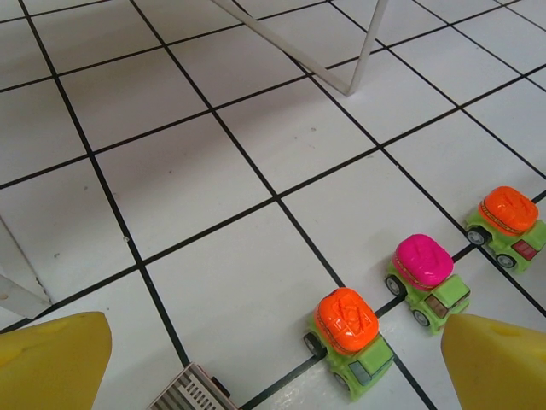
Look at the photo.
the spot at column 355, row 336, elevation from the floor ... 3.5 cm
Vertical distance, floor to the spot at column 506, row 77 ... 0.0 cm
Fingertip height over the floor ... 10.3 cm
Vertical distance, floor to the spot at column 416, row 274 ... 3.0 cm
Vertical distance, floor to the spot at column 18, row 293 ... 3.2 cm
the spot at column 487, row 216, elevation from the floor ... 2.5 cm
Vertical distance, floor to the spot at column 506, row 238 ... 2.0 cm
